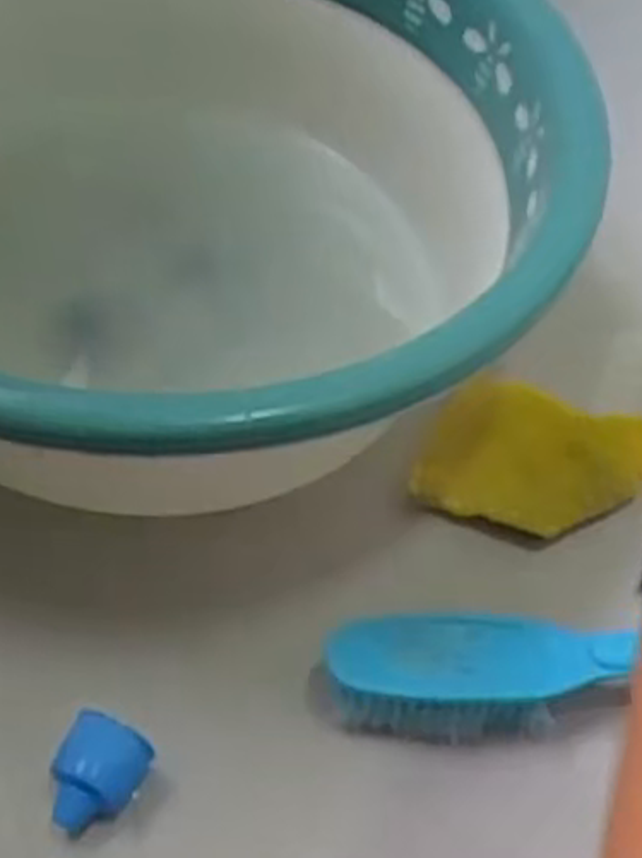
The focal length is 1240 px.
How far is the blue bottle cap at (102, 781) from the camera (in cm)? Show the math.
Edge pixels: (125, 723), (62, 832)
Physical span ~ 4.6 cm
Span in the image = sqrt((125 - 62)**2 + (832 - 723)**2) = 126 px
Distance from the camera = focal length * physical span / span in the image = 1240 * 4.6 / 126 = 45.3 cm
